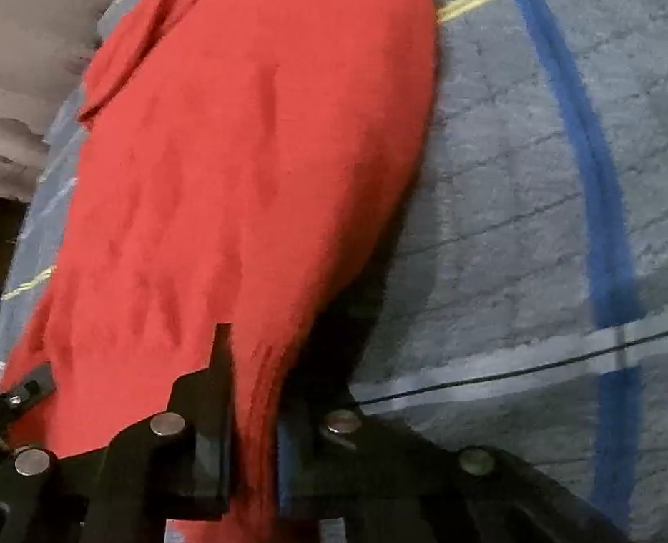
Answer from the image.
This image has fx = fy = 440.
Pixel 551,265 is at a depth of 8.3cm.
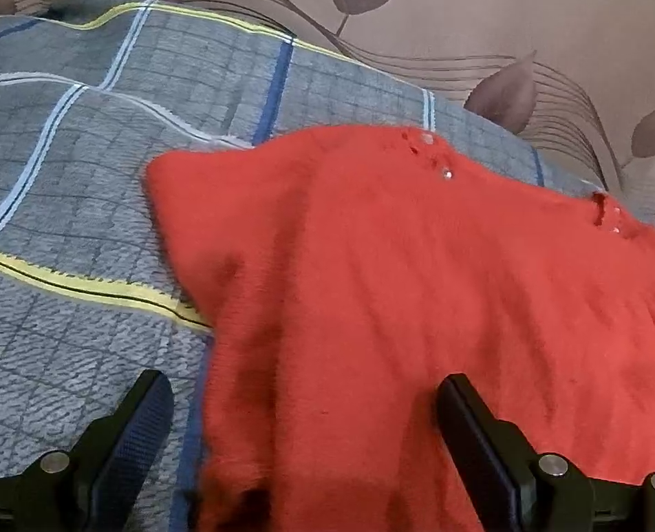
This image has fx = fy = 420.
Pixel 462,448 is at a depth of 8.9cm.
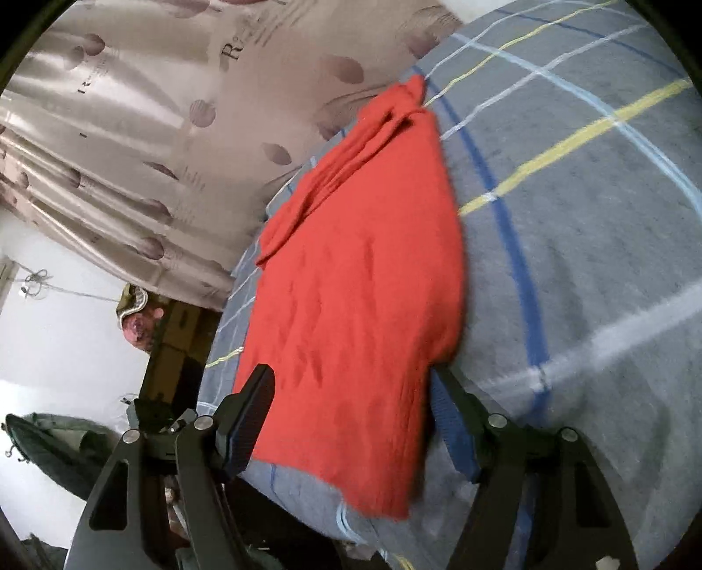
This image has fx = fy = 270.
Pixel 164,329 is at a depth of 106.6cm.
